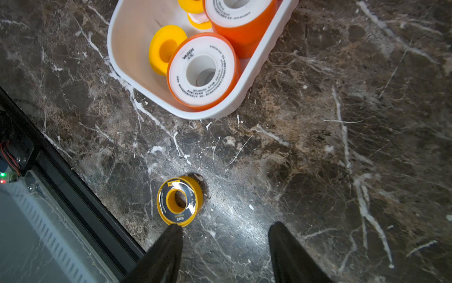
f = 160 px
Measuring sideways from the white storage box at (139, 18), which edge of the frame, left or right, could a ruler reach in the shortest distance?
[A] right
[B] left
B

For 'the gripper does not have the yellow spool at (170, 36) on its ___ side' to be inaccurate in the camera view, which word goes in the blank, left or right?
[A] left
[B] right
A

If the robot grabbed at the view's centre and missed the white storage box at (139, 18), on which side of the white storage box at (139, 18) did that attempt land, right or left?
[A] left
[B] right
B

If this photo were rotated 90 degrees clockwise, would the orange-white spool at (240, 20) be above or below the yellow spool at (170, 36)?
[A] above
[B] below
B

